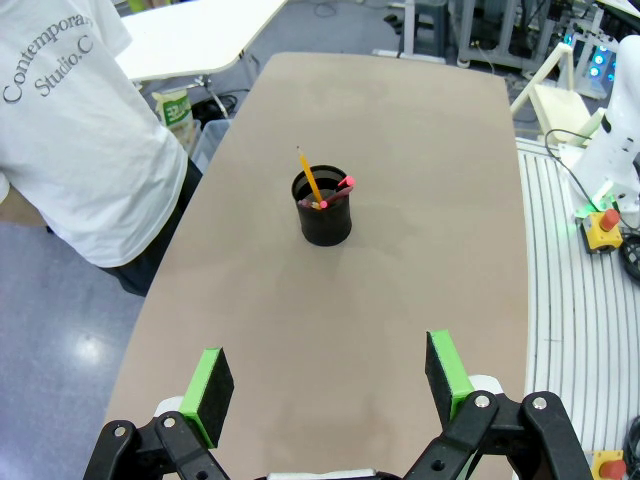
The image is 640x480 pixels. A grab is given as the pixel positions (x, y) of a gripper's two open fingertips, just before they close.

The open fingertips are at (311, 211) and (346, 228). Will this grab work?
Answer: No

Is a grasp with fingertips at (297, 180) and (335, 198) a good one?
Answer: Yes

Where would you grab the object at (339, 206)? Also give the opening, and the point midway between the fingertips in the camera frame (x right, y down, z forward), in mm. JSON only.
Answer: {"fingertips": [[298, 180], [361, 192]], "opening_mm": 89, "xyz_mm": [10, -83, 488]}

